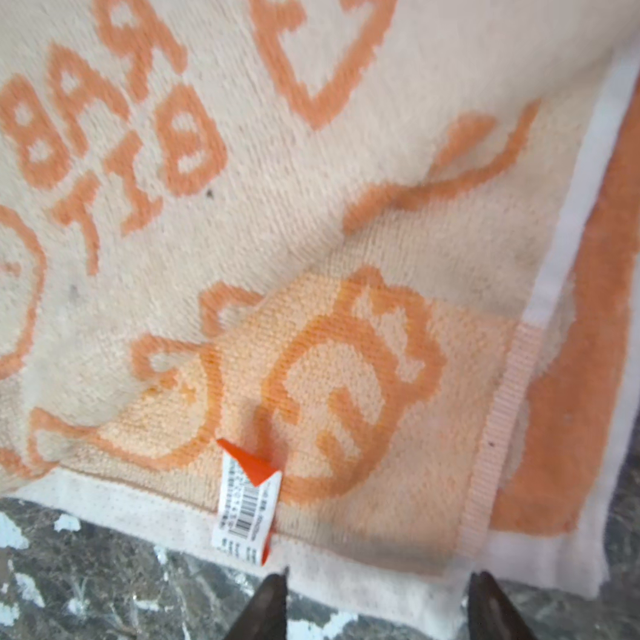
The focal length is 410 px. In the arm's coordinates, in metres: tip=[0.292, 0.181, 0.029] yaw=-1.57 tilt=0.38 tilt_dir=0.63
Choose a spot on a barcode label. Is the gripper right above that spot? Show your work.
Barcode label: at (243, 502)
Going straight down, the gripper lands at: (383, 555)
Error right in the picture ≈ -0.040 m
Error up in the picture ≈ 0.010 m
Picture right, in the arm's axes = (cos(yaw), sin(yaw)) = (cos(-1.57), sin(-1.57)) = (0.001, -1.000)
Picture up, in the arm's axes = (-sin(yaw), cos(yaw)) = (1.000, 0.001)
Move = error right * picture right + error up * picture up = -0.040 * (0.001, -1.000) + 0.010 * (1.000, 0.001) = (0.010, 0.040) m
Target = tip + move = (0.292, 0.181) + (0.010, 0.040) = (0.302, 0.221) m
Distance to move = sqrt(0.010^2 + 0.040^2) = 0.041 m
Lined up (within 0.02 m)? 0.041 >= 0.02, so no
